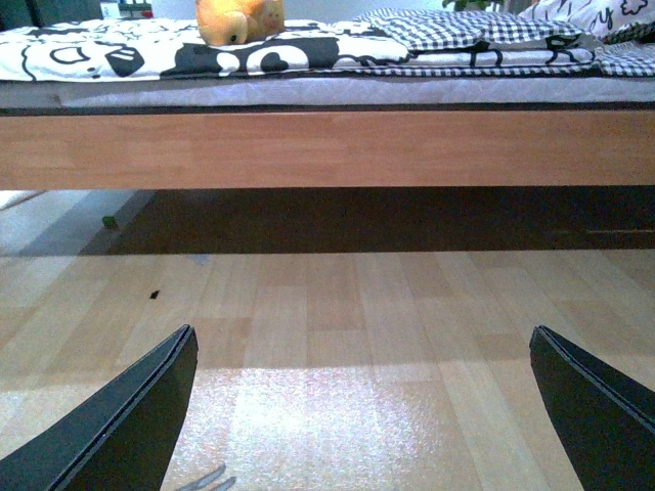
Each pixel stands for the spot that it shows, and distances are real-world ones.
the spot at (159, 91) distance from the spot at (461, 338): 80 cm
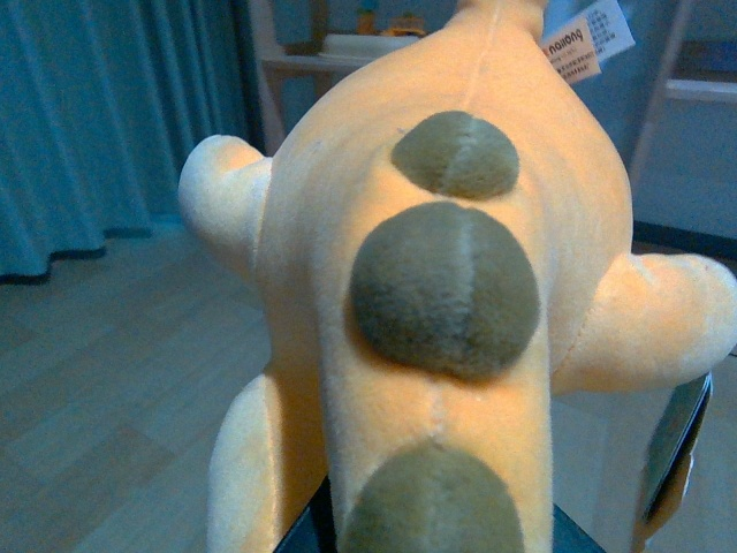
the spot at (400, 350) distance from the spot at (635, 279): 8 cm
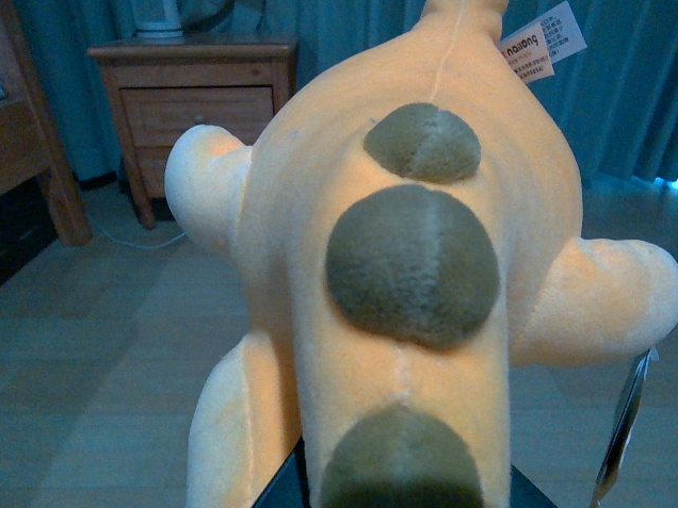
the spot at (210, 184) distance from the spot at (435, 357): 9 cm
